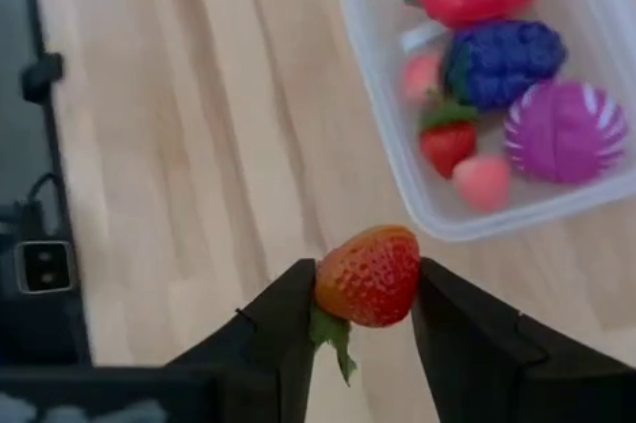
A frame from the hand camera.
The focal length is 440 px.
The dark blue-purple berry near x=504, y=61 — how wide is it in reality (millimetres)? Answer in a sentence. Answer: A gripper closing on the dark blue-purple berry near x=504, y=61 needs an opening of about 59 mm.
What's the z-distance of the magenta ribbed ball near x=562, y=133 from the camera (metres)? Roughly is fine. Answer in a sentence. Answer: Measured from the camera, the magenta ribbed ball near x=562, y=133 is 0.20 m away.
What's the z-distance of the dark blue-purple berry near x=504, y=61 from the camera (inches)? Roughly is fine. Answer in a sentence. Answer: Seen from the camera, the dark blue-purple berry near x=504, y=61 lies at a depth of 8 in.
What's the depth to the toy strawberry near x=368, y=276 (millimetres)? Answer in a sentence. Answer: The toy strawberry near x=368, y=276 appears at a camera distance of 93 mm.
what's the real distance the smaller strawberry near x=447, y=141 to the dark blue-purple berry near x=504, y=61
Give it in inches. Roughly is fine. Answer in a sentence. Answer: Between the smaller strawberry near x=447, y=141 and the dark blue-purple berry near x=504, y=61, the distance is 2 in.
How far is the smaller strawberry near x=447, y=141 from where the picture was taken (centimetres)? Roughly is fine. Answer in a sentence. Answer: From the viewpoint of this photo, the smaller strawberry near x=447, y=141 is 24 cm away.
